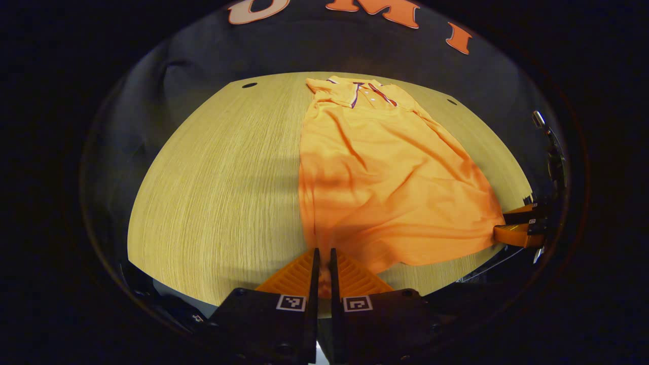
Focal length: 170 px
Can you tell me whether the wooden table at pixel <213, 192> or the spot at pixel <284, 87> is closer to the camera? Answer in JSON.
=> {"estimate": "wooden table at pixel <213, 192>"}
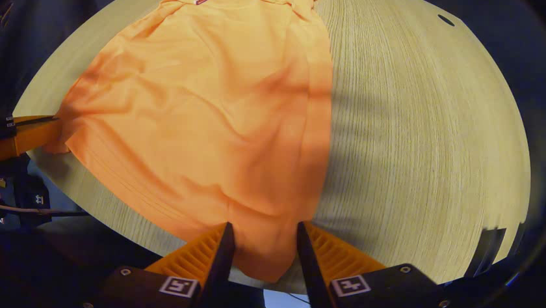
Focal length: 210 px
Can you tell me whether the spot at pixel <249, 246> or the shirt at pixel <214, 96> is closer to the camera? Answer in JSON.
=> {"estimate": "spot at pixel <249, 246>"}
